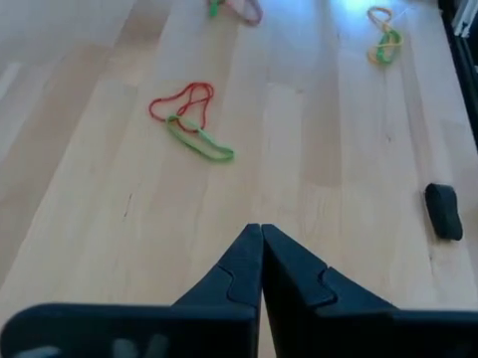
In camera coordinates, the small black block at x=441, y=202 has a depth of 0.34 m.
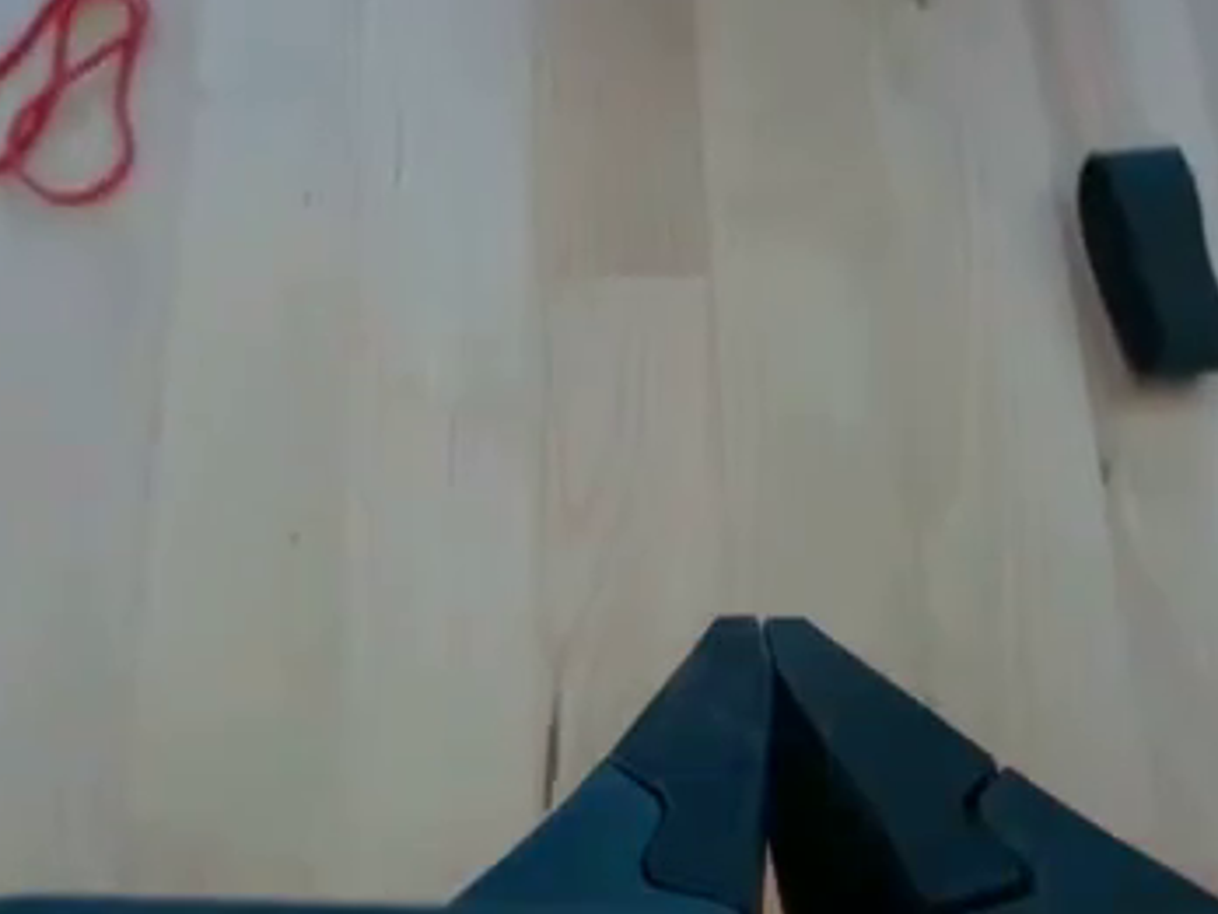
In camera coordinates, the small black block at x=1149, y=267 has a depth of 0.28 m.
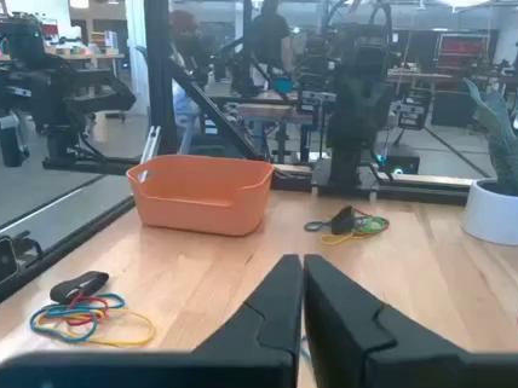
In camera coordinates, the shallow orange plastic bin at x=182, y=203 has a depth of 0.55 m.
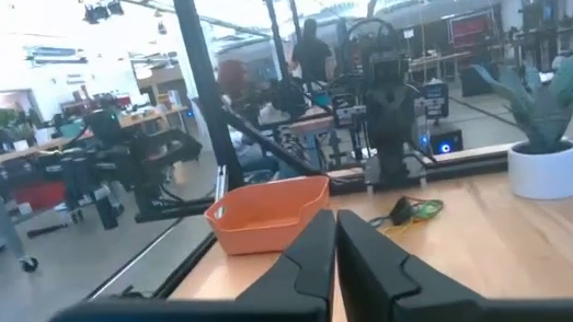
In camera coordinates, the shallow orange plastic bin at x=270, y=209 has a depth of 0.70 m.
